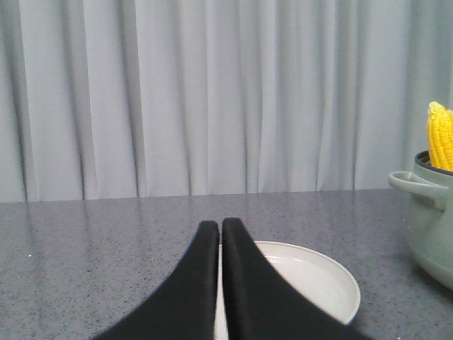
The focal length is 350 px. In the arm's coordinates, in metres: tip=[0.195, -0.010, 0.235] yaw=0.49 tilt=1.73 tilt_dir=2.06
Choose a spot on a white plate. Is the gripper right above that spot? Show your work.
White plate: pixel (316, 275)
Where the gripper would land: below the image
Gap right in the image ≈ 0.111 m
Gap up in the image ≈ 0.250 m
Image right, in the arm's axes = (cos(yaw), sin(yaw)) = (cos(0.49), sin(0.49)) = (0.882, 0.471)
Image up, in the arm's axes = (-sin(yaw), cos(yaw)) = (-0.471, 0.882)
Move = gap right × image right + gap up × image up = 0.111 × (0.882, 0.471) + 0.250 × (-0.471, 0.882) = (-0.020, 0.273) m
Goal = tip + move = (0.195, -0.010) + (-0.020, 0.273) = (0.175, 0.263) m
Length of the move = √((-0.020)² + 0.273²) = 0.274 m
Lined up (within 0.02 m)? 0.274 ≥ 0.02, so no
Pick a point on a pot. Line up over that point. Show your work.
Pot: pixel (429, 183)
Where the gripper would land: below the image
Gap right in the image ≈ 0.224 m
Gap up in the image ≈ 0.242 m
Image right, in the arm's axes = (cos(yaw), sin(yaw)) = (cos(0.49), sin(0.49)) = (0.882, 0.471)
Image up, in the arm's axes = (-sin(yaw), cos(yaw)) = (-0.471, 0.882)
Move = gap right × image right + gap up × image up = 0.224 × (0.882, 0.471) + 0.242 × (-0.471, 0.882) = (0.084, 0.319) m
Goal = tip + move = (0.195, -0.010) + (0.084, 0.319) = (0.279, 0.309) m
Length of the move = √(0.084² + 0.319²) = 0.330 m
Already lined up (within 0.02 m)? 0.330 ≥ 0.02, so no
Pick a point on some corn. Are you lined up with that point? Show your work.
Corn: pixel (439, 127)
Where the gripper would land: below the image
Gap right in the image ≈ 0.274 m
Gap up in the image ≈ 0.313 m
Image right, in the arm's axes = (cos(yaw), sin(yaw)) = (cos(0.49), sin(0.49)) = (0.882, 0.471)
Image up, in the arm's axes = (-sin(yaw), cos(yaw)) = (-0.471, 0.882)
Move = gap right × image right + gap up × image up = 0.274 × (0.882, 0.471) + 0.313 × (-0.471, 0.882) = (0.094, 0.405) m
Goal = tip + move = (0.195, -0.010) + (0.094, 0.405) = (0.289, 0.395) m
Length of the move = √(0.094² + 0.405²) = 0.416 m
Lined up (within 0.02 m)? 0.416 ≥ 0.02, so no
